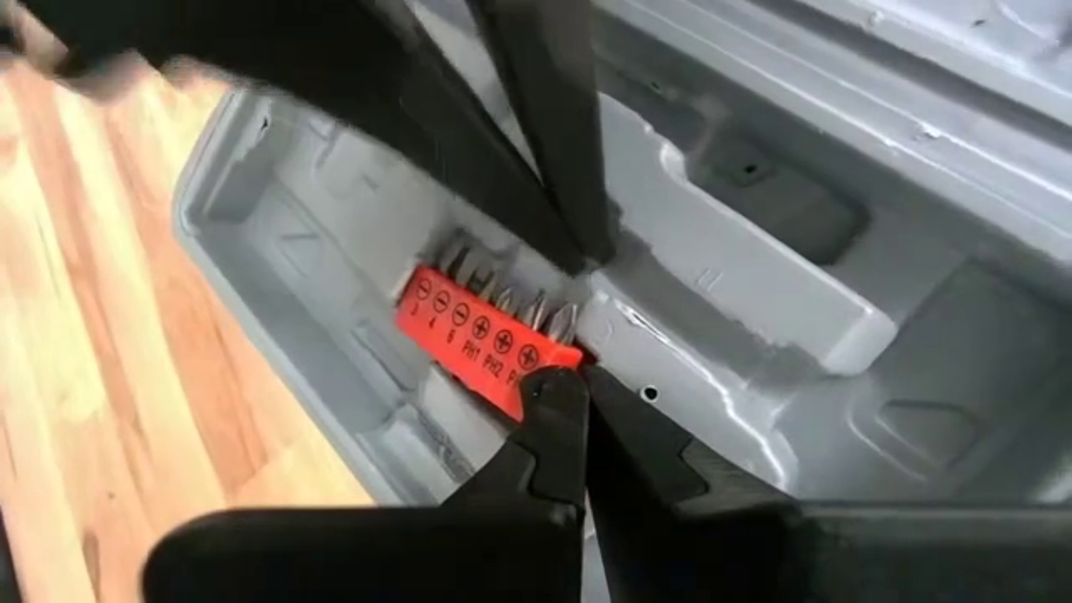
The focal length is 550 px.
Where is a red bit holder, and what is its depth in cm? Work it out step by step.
Pixel: (474, 337)
Edges: (462, 380), (500, 311)
Size in pixels = sqrt((500 - 462)^2 + (380 - 311)^2) = 79 px
Actual size ≈ 1.8 cm
Depth = focal length * actual size / size in pixels = 550 * 1.8 / 79 = 12.5 cm
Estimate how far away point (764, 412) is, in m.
0.107
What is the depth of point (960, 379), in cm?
9.6
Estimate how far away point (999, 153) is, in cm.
8.6
